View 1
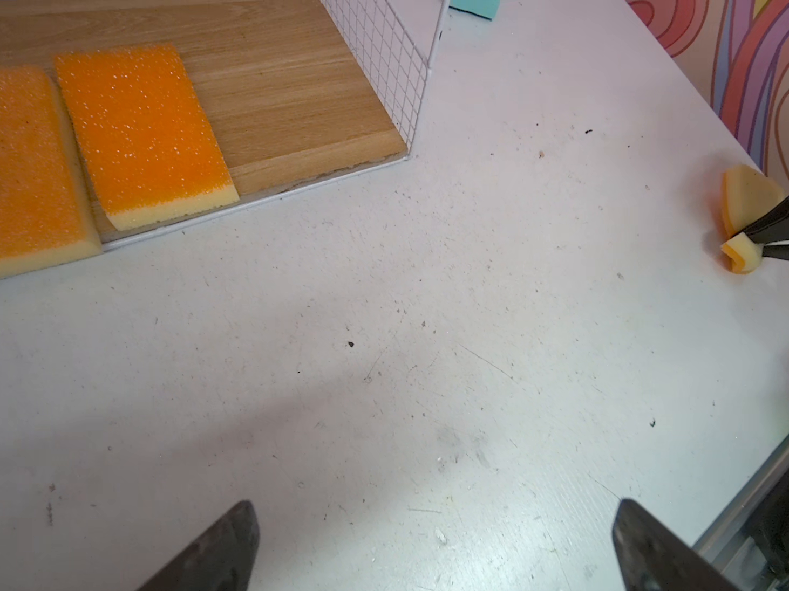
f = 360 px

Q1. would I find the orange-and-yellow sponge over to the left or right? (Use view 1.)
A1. Left

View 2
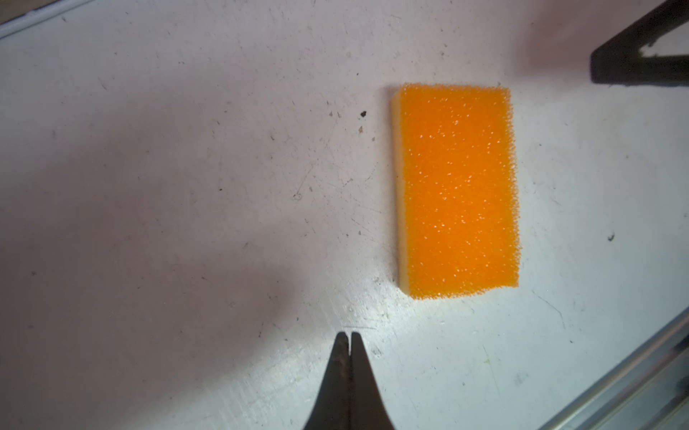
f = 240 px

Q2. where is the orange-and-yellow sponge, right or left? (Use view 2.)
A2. Right

